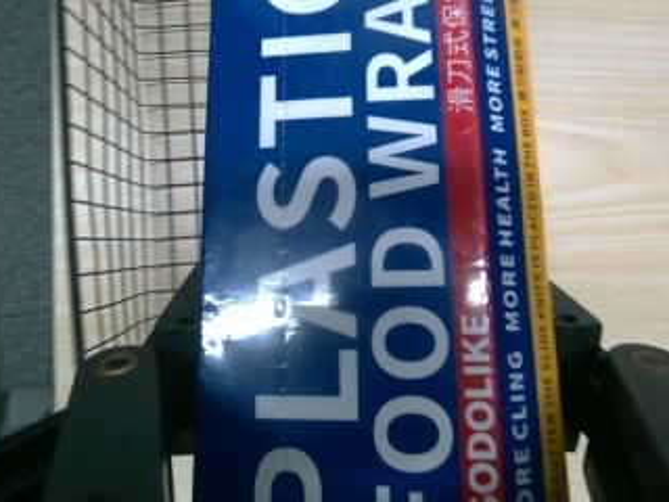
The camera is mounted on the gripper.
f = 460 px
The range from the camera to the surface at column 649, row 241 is 24.7 centimetres.
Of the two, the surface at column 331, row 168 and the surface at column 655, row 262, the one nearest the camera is the surface at column 331, row 168.
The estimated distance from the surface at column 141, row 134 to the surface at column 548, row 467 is 22.0 centimetres.
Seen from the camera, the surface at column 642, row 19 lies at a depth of 24.4 centimetres.
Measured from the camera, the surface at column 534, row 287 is 6.8 centimetres away.
